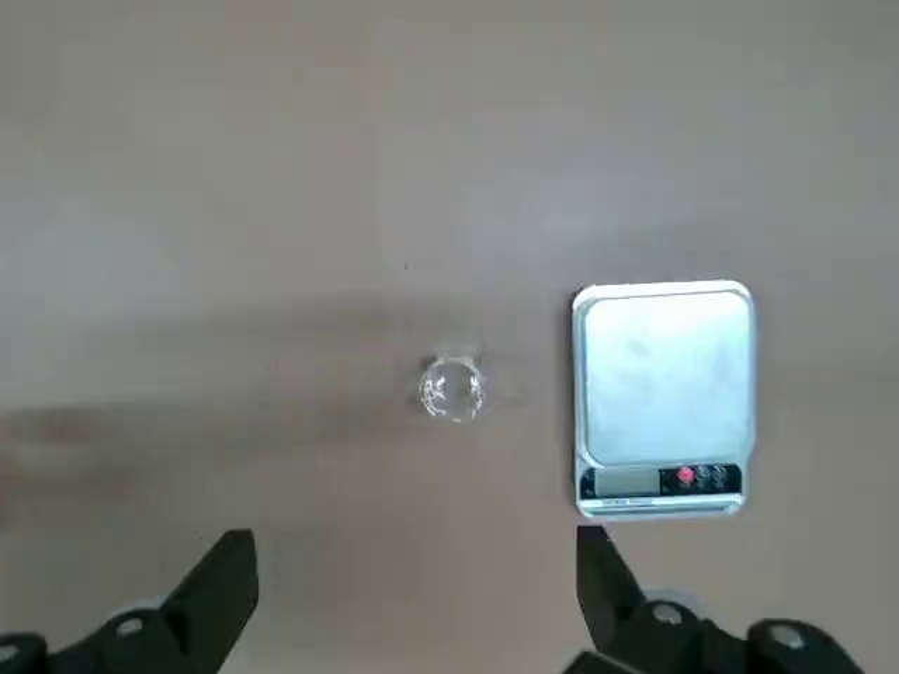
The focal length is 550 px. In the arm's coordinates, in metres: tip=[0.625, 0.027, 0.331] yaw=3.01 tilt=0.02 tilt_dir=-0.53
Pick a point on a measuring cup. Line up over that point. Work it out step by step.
Measuring cup: pixel (453, 389)
Spot straight below the gripper: (449, 362)
Gap right in the image ≈ 0.003 m
Gap up in the image ≈ -0.025 m
Image right, in the arm's axes = (cos(yaw), sin(yaw)) = (cos(3.01), sin(3.01)) = (-0.991, 0.131)
Image up, in the arm's axes = (-sin(yaw), cos(yaw)) = (-0.131, -0.991)
Move = gap right * image right + gap up * image up = 0.003 * (-0.991, 0.131) + (-0.025) * (-0.131, -0.991) = (0.000, 0.025) m
Target = tip + move = (0.625, 0.027) + (0.000, 0.025) = (0.625, 0.052) m
Length of the move = sqrt(0.000^2 + 0.025^2) = 0.025 m
Lined up to begin with (within 0.02 m)? 0.025 >= 0.02, so no
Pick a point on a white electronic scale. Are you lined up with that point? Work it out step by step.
White electronic scale: pixel (663, 398)
Spot straight below the gripper: (449, 362)
Gap right in the image ≈ 0.176 m
Gap up in the image ≈ -0.026 m
Image right, in the arm's axes = (cos(yaw), sin(yaw)) = (cos(3.01), sin(3.01)) = (-0.991, 0.131)
Image up, in the arm's axes = (-sin(yaw), cos(yaw)) = (-0.131, -0.991)
Move = gap right * image right + gap up * image up = 0.176 * (-0.991, 0.131) + (-0.026) * (-0.131, -0.991) = (-0.171, 0.049) m
Target = tip + move = (0.625, 0.027) + (-0.171, 0.049) = (0.454, 0.076) m
Length of the move = sqrt((-0.171)^2 + 0.049^2) = 0.178 m
Lined up (within 0.02 m)? 0.178 >= 0.02, so no
